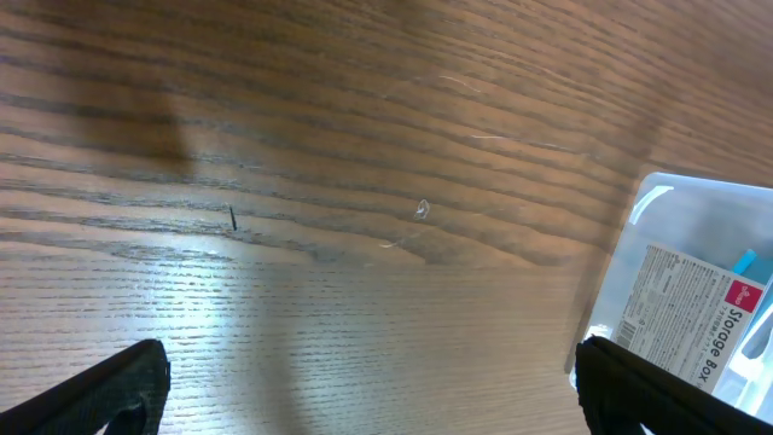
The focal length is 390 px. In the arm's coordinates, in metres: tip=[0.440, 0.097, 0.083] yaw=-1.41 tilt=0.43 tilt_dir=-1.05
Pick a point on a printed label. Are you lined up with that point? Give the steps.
Printed label: at (693, 301)
Spot straight below the gripper: (304, 233)
Offset right in the image ≈ 0.193 m
Offset up in the image ≈ -0.042 m
Image right, in the arm's axes = (cos(yaw), sin(yaw)) = (cos(-1.41), sin(-1.41)) = (0.160, -0.987)
Image up, in the arm's axes = (-sin(yaw), cos(yaw)) = (0.987, 0.160)
Move = offset right * image right + offset up * image up = 0.193 * (0.160, -0.987) + (-0.042) * (0.987, 0.160) = (-0.011, -0.197) m
New position = tip + move = (0.440, 0.097) + (-0.011, -0.197) = (0.429, -0.100) m
Distance to move = sqrt((-0.011)^2 + (-0.197)^2) = 0.197 m
Lined up (within 0.02 m)? 0.197 >= 0.02, so no
